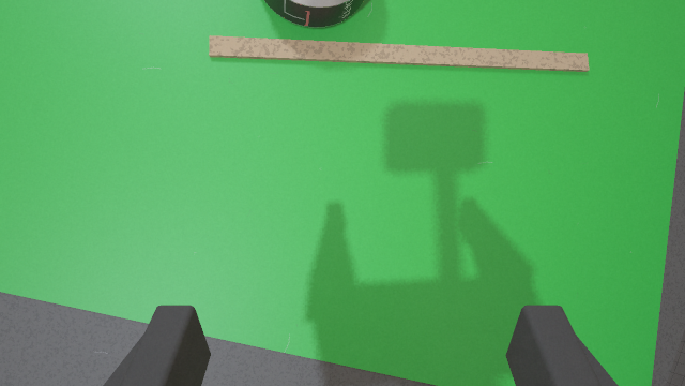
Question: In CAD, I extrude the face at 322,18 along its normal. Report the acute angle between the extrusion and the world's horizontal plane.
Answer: about 0 deg

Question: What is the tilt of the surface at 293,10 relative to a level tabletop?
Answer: about 90 deg

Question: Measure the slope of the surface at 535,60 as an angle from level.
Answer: about 0 deg

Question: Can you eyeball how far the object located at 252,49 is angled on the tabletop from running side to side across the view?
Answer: about 2 deg

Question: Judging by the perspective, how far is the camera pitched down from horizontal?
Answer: about 79 deg

